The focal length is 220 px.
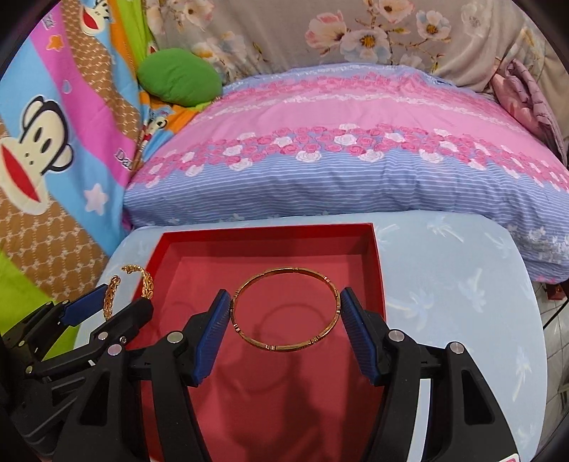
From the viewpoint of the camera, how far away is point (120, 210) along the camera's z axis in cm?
36.3

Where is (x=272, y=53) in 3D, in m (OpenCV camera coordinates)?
(-0.058, -0.810, 0.704)

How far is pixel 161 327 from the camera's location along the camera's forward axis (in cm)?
21.5

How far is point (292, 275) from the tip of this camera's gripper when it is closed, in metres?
0.100

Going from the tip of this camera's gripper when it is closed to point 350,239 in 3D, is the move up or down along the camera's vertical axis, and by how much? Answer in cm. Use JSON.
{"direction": "up", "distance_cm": 3.6}

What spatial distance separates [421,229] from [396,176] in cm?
7.9

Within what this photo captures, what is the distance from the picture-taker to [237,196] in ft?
1.063

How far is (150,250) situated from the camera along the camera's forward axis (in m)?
0.305

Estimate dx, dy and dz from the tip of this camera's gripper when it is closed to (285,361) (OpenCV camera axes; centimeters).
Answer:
(-0.1, 7.2, 4.5)

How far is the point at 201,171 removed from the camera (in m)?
0.343

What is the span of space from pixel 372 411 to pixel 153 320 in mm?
246

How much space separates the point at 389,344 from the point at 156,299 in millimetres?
251

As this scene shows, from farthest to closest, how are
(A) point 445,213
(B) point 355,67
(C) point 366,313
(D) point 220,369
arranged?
(B) point 355,67 > (A) point 445,213 > (D) point 220,369 > (C) point 366,313

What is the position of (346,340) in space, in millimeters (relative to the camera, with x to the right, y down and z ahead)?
(54, 90, 176)

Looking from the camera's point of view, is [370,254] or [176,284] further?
[176,284]

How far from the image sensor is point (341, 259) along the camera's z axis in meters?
0.229

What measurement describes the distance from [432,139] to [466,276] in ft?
0.855

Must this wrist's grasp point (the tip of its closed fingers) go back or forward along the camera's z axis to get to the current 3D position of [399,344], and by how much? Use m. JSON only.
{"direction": "back", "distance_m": 0.064}

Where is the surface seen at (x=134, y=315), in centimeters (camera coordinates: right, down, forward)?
(-9.6, 4.8, 11.1)

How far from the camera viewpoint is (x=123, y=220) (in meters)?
0.388

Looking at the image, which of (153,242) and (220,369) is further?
(153,242)

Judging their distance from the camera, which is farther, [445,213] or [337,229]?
[445,213]

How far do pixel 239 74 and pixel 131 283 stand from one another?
39.02 inches

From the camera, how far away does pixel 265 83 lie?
0.707 meters

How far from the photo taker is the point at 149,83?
49.4cm

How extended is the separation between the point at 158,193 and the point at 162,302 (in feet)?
0.701

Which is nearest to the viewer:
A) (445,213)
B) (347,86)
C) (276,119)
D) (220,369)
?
(220,369)
